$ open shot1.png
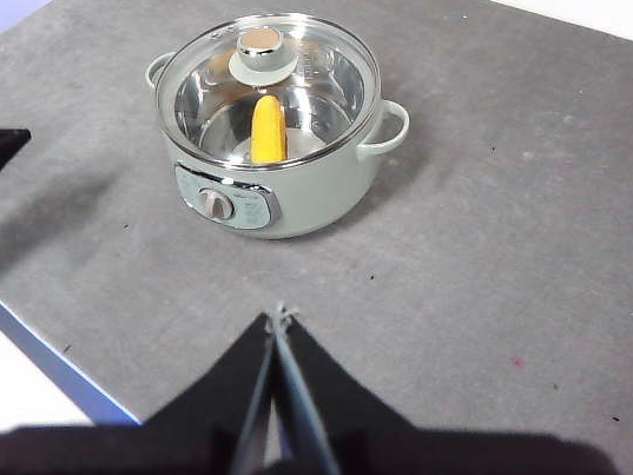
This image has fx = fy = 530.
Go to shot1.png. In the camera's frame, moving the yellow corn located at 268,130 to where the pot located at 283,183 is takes 0.7 inches to the right, 2.6 inches down and 3.7 inches back.
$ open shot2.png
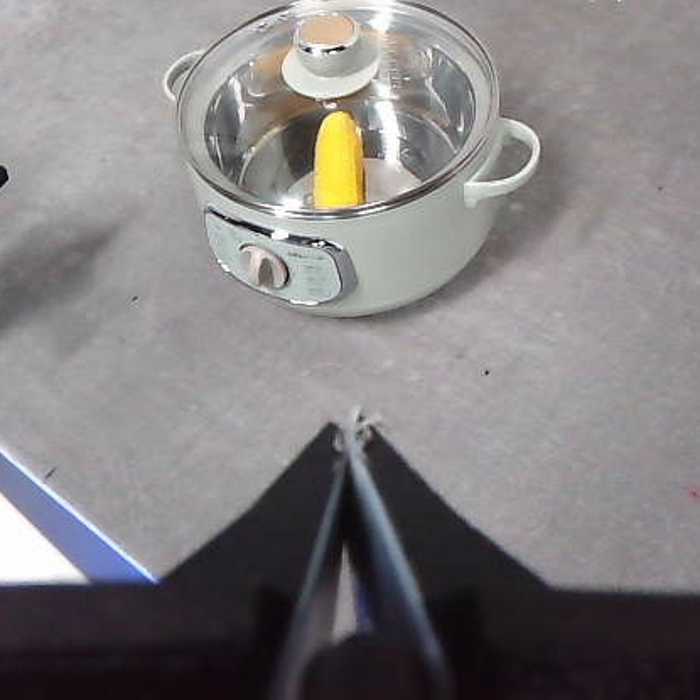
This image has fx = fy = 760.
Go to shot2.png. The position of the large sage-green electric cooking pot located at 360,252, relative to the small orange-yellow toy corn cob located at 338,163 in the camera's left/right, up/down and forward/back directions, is 0.7 inches to the right, 2.9 inches down and 3.2 inches back.
